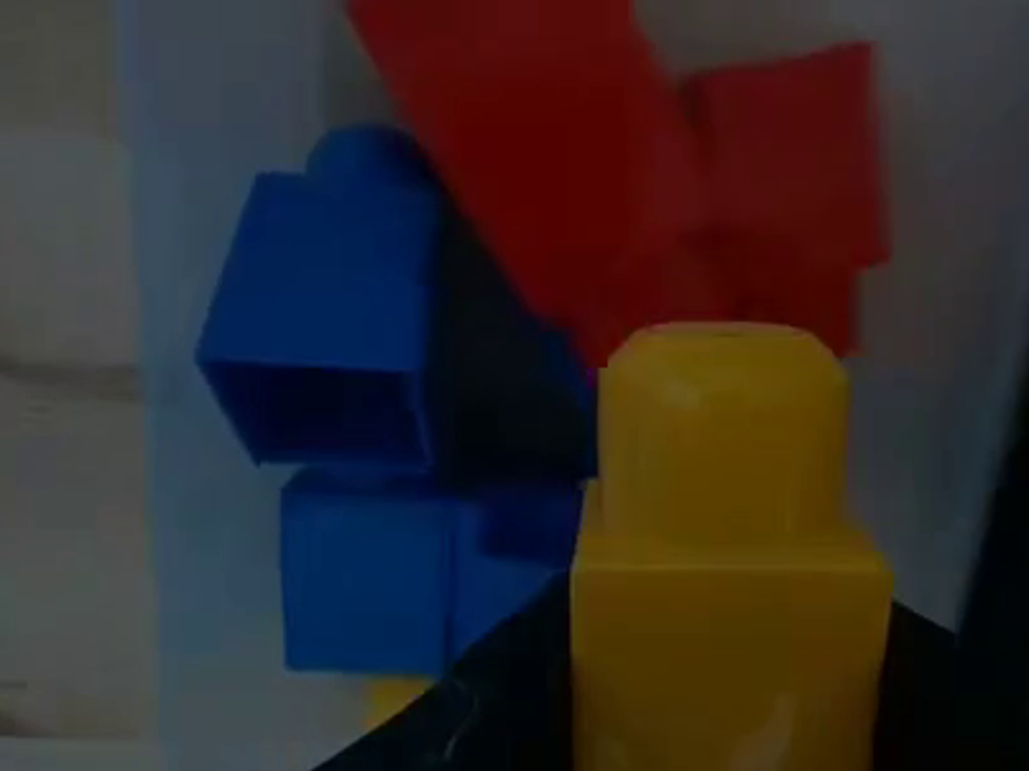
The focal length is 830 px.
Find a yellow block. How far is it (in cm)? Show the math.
Position in the image: (726, 573)
Edge pixels: (573, 611), (887, 611)
Apparent size = 887 - 573 = 314 px
Actual size ≈ 3.1 cm
Distance from the camera = focal length · actual size / apparent size = 830 · 3.1 / 314 = 8.2 cm
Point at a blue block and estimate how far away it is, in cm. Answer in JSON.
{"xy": [312, 345], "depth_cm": 12.4}
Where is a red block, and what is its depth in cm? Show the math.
Position in the image: (529, 85)
Edge pixels: (442, 174), (654, 57)
Apparent size = √((654 - 442)² + (174 - 57)²) = 242 px
Actual size ≈ 3.5 cm
Distance from the camera = focal length · actual size / apparent size = 830 · 3.5 / 242 = 12.0 cm
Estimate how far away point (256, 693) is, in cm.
20.1
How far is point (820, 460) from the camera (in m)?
0.085
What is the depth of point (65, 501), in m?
0.181
